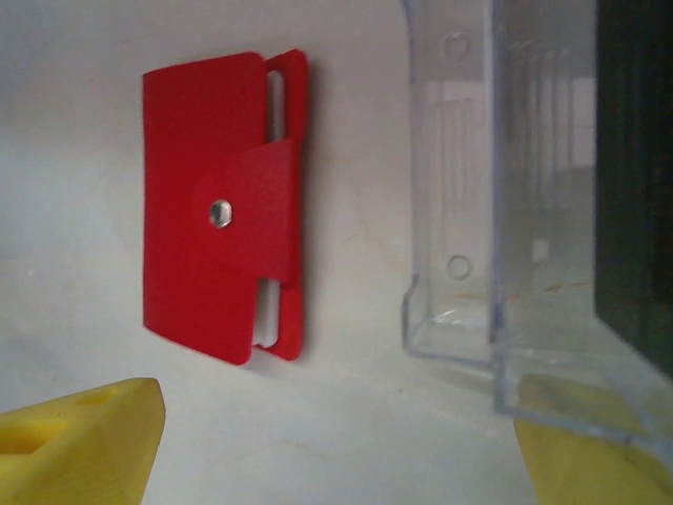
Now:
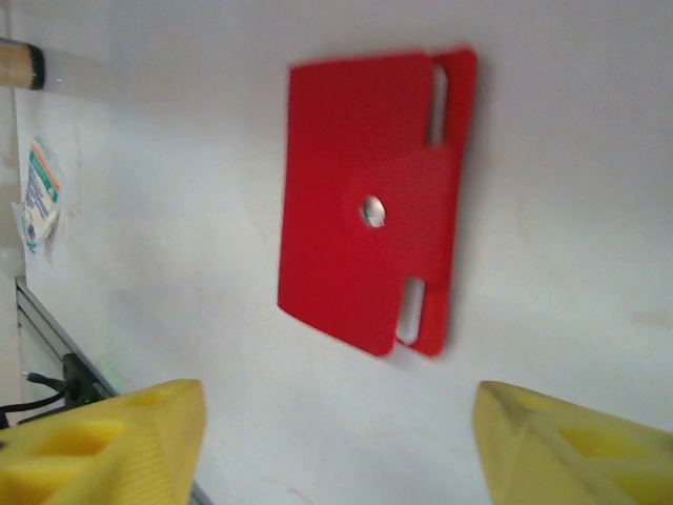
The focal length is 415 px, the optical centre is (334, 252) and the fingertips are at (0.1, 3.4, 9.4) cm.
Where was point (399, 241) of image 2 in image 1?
[249, 241]
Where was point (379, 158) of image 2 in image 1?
[224, 157]
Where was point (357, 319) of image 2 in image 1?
[216, 328]
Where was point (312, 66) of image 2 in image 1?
[161, 71]
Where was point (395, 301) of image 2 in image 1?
[250, 304]
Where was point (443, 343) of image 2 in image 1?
[301, 344]
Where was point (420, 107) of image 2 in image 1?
[258, 106]
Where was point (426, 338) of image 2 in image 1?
[285, 340]
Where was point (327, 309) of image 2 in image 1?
[189, 322]
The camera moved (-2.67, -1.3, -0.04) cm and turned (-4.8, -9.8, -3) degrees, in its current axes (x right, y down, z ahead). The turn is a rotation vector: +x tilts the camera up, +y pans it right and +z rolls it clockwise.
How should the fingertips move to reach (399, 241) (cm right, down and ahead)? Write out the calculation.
Same point in image 1: (249, 241)
Lens distortion: small
Without the rotation = (249, 241) rotated by (4.8, 9.8, 3) degrees = (322, 204)
Shift in x = 322 - 399 = -77 px
Pixels from centre = 322 - 334 = -12 px
Depth = (focal length · move right - pixels from centre · move ahead) / shift = (415 · (-2.67) - (-12) · (-0.04)) / (-77) = (-1108.05 - 0.48) / (-77) = -1108.53 / (-77) = 14.4 cm
Right of the camera = (x - centre x) · depth / focal length = (399 - 334) · 14.4 / 415 = 2.3 cm
Down from the camera = (y - centre y) · depth / focal length = (241 - 252) · 14.4 / 415 = -0.4 cm
Offset = (right, down, depth) - fingertips = (2.3, -0.4, 14.4) - (0.1, 3.4, 9.4) = (2.2, -3.8, 5.0) cm
If I closed now, would that point be between the fingertips? no
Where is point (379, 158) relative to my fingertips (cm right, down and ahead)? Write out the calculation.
Same point in image 1: (224, 157)
Lens distortion: small
Without the rotation = (224, 157) rotated by (4.8, 9.8, 3) degrees = (302, 119)
Shift in x = 302 - 379 = -77 px
Pixels from centre = 302 - 334 = -32 px
Depth = (focal length · move right - pixels from centre · move ahead) / shift = (415 · (-2.67) - (-32) · (-0.04)) / (-77) = (-1108.05 - 1.28) / (-77) = -1109.33 / (-77) = 14.4 cm
Right of the camera = (x - centre x) · depth / focal length = (379 - 334) · 14.4 / 415 = 1.6 cm
Down from the camera = (y - centre y) · depth / focal length = (158 - 252) · 14.4 / 415 = -3.3 cm
Offset = (right, down, depth) - fingertips = (1.6, -3.3, 14.4) - (0.1, 3.4, 9.4) = (1.5, -6.7, 5.0) cm
If I closed now, would that point be between the fingertips? no
